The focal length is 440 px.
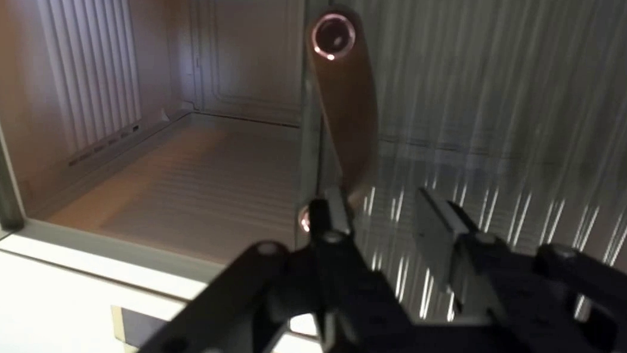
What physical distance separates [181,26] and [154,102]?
93 mm

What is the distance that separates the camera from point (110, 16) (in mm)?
383

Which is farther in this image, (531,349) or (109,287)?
(109,287)

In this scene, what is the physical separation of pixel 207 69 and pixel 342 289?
0.464 metres

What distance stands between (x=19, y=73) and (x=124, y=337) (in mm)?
222

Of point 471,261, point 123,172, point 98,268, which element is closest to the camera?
point 471,261

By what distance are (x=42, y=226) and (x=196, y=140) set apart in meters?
0.231

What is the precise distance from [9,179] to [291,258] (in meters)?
0.236

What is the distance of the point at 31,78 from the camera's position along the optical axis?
316mm

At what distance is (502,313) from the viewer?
0.303ft

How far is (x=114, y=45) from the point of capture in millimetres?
396

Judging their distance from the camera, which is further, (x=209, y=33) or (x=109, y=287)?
(x=209, y=33)

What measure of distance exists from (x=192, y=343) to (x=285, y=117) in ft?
1.490

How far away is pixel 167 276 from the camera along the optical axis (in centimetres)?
24.7

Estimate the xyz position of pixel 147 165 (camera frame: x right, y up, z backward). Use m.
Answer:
(-0.165, 0.011, -0.430)

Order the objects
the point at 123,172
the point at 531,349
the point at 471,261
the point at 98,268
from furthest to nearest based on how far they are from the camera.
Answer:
the point at 123,172, the point at 98,268, the point at 471,261, the point at 531,349

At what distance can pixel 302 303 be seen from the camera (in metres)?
0.123

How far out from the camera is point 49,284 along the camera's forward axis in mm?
294

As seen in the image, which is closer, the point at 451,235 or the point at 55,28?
the point at 451,235

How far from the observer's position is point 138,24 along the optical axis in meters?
0.422

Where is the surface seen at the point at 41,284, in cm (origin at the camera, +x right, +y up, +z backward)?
(-18.6, -7.4, -29.7)

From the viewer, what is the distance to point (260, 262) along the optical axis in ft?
0.376

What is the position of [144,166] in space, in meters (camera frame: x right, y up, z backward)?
(-0.168, 0.010, -0.429)
